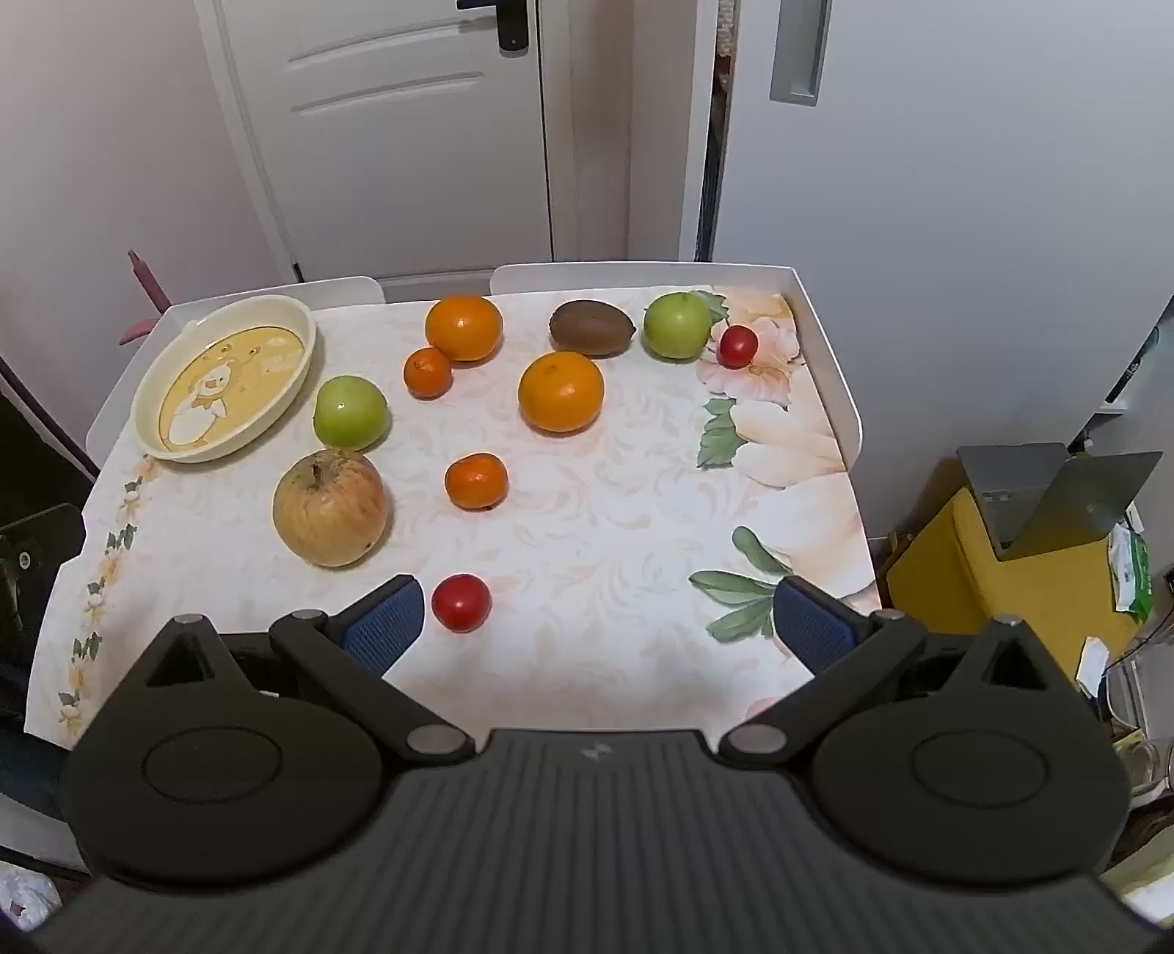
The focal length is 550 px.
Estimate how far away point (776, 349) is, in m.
0.436
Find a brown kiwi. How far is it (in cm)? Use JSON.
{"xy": [593, 329], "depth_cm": 41.3}
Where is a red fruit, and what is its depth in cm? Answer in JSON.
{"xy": [739, 343], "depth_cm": 41.3}
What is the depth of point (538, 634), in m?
0.296
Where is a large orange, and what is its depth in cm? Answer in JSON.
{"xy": [560, 389], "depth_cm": 35.9}
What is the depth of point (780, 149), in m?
0.429
